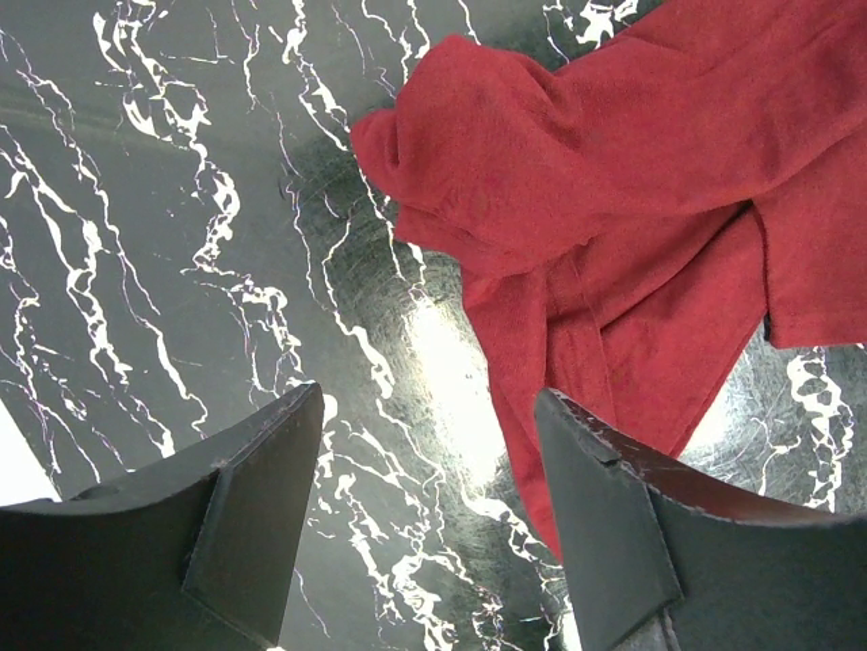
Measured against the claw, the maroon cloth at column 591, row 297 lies right.
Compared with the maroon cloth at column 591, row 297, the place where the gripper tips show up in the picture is lower.
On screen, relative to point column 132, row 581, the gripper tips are higher.
